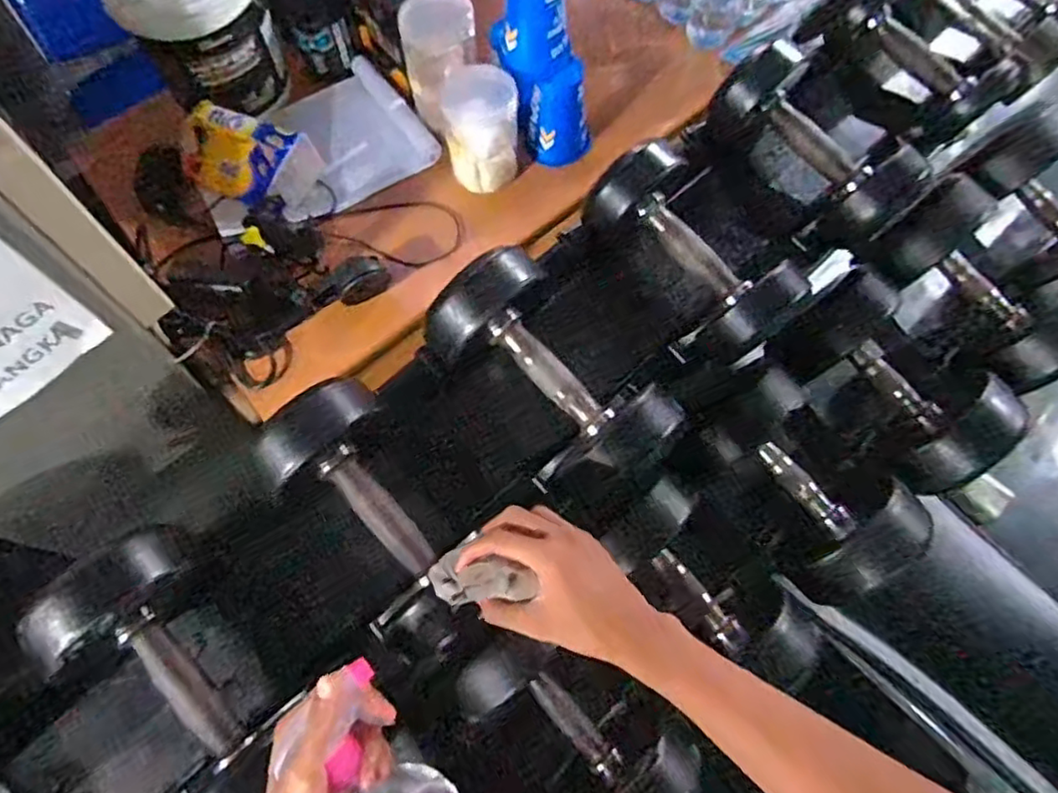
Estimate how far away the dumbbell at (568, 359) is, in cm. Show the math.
Edge pixels: (436, 410), (680, 410)
True size ≈ 23.9 cm
Apparent size = 680 − 436 = 244 px
Focal length ≈ 650 px
Distance from the camera = focal length × true size ÷ apparent size = 650 × 23.9 ÷ 244 = 63.7 cm
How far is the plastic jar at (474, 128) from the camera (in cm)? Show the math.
Edge pixels: (478, 63), (480, 194)
True size ≈ 16.7 cm
Apparent size = √((480 − 478)² + (194 − 63)²) = 131 px
Distance from the camera = focal length × true size ÷ apparent size = 650 × 16.7 ÷ 131 = 82.9 cm
